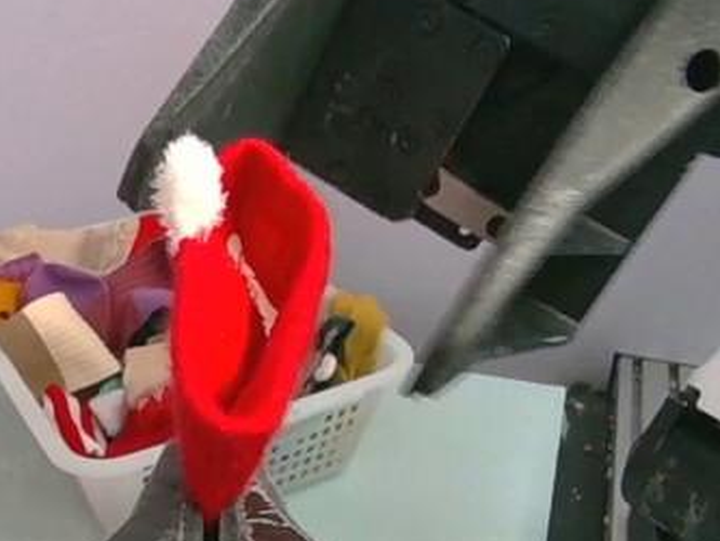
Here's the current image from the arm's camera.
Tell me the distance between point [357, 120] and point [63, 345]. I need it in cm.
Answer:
I'd say 48.3cm.
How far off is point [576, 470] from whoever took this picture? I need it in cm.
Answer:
Around 72.0cm.
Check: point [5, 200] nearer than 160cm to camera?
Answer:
Yes.
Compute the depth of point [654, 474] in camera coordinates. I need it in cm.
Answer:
52.8cm, roughly.
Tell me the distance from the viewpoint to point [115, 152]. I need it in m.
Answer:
That's 0.900m.
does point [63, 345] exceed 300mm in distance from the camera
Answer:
Yes.
